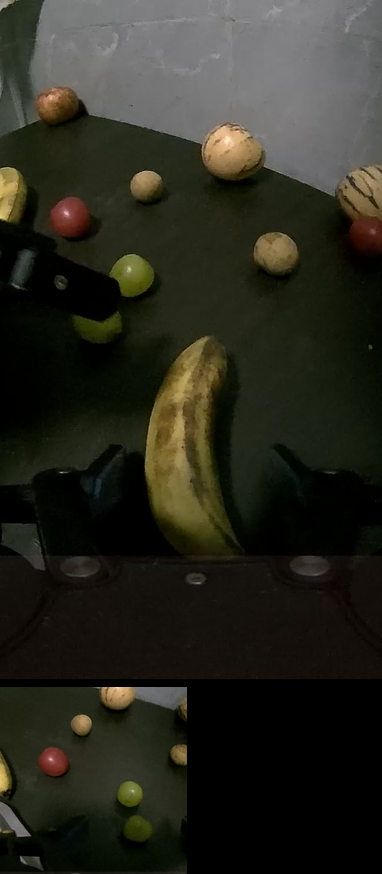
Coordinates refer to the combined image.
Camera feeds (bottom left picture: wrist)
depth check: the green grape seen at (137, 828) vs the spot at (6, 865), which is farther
The green grape seen at (137, 828), it's more distant.
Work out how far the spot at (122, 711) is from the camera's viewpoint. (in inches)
11.7 inches, roughly.
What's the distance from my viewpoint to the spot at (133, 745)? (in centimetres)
That's 26.0 centimetres.
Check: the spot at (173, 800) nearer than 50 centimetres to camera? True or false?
true
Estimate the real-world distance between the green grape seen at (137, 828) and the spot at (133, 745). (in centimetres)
Roughly 12.3 centimetres in a straight line.
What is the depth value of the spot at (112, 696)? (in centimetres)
Around 26.5 centimetres.
